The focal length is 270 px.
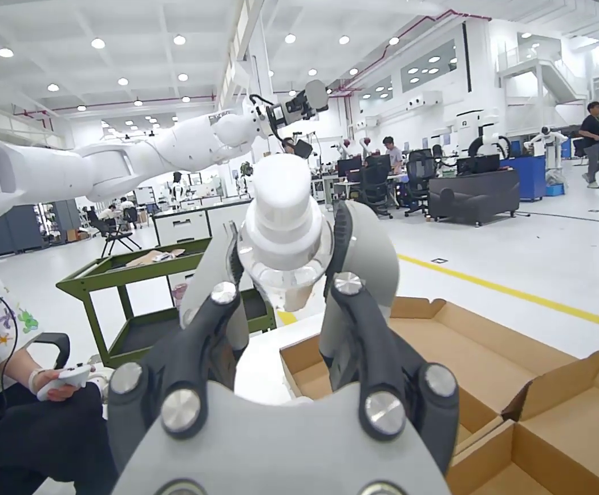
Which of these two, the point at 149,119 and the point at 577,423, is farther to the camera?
the point at 149,119

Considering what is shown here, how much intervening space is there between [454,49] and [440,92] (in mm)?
879

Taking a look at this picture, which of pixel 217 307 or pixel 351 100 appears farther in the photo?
pixel 351 100

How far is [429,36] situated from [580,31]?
3135 mm

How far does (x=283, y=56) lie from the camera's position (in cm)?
575.3

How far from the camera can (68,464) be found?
0.557 m

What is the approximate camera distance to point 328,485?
5.1 cm

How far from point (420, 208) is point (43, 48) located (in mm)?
6963

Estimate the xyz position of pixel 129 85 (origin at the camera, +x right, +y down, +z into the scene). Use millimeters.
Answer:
(-4009, -3779, 5852)

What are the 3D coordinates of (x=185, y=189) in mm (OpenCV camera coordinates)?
(-2365, -1189, 5467)

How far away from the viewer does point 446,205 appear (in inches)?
135.52

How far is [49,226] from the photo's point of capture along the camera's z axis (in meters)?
5.193

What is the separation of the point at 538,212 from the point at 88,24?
7.042m

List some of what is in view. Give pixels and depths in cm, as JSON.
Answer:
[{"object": "open boxes", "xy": [515, 367], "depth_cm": 49.9}]

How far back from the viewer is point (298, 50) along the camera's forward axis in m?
5.626

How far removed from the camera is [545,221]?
2.817 metres

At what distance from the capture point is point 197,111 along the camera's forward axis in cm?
654.5
